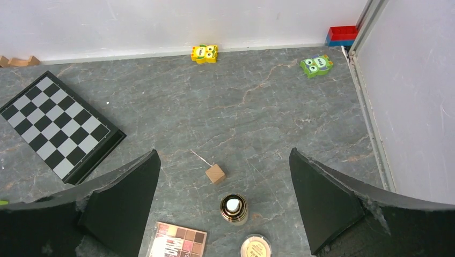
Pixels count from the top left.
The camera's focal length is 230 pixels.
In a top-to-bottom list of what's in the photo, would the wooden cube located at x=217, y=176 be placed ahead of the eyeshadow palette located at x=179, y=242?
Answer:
yes
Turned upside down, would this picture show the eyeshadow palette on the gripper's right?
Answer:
yes
